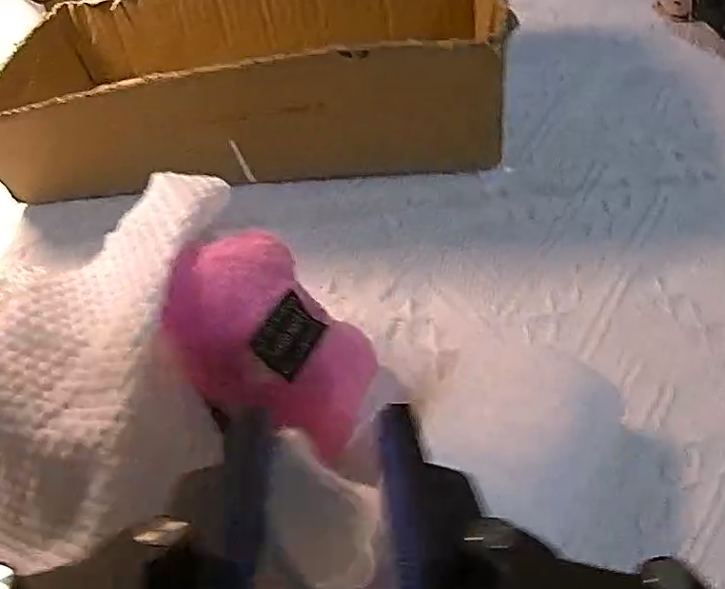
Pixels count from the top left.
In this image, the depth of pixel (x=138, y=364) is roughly 139 millimeters.
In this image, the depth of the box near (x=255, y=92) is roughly 212 millimeters.
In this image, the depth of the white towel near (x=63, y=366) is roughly 139 millimeters.
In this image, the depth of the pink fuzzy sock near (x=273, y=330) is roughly 160 millimeters.
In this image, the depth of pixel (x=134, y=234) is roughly 170 millimeters.
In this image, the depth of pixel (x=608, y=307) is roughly 193 millimeters.
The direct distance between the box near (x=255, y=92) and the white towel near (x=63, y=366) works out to 127 millimeters.
